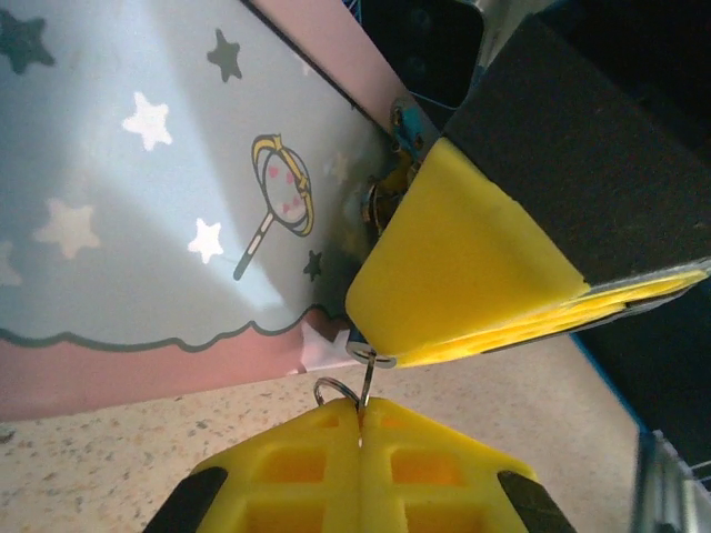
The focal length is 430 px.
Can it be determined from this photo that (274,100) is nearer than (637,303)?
Yes

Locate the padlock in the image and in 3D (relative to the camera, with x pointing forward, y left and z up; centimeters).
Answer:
(372, 355), at (9.3, -0.4, -1.9)

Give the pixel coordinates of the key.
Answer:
(363,384)

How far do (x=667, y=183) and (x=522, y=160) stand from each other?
0.022 meters

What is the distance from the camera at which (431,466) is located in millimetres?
72

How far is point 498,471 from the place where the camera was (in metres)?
0.063

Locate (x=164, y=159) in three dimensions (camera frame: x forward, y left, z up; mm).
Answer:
(55, 24, 14)

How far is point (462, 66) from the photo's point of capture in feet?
0.454

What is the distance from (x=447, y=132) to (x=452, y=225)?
1.7 centimetres

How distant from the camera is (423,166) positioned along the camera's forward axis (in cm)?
7.7

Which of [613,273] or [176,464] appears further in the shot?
[176,464]

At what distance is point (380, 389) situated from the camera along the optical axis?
0.292 m

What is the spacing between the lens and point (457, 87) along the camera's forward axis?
143mm

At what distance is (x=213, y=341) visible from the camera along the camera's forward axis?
67 mm

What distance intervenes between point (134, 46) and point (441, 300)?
0.058 metres

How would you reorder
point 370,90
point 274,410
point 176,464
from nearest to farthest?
1. point 370,90
2. point 176,464
3. point 274,410

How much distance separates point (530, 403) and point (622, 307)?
36.5cm

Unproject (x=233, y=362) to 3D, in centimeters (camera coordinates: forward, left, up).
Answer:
(7.2, 2.0, -1.6)

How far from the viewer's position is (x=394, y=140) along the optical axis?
4.08 inches
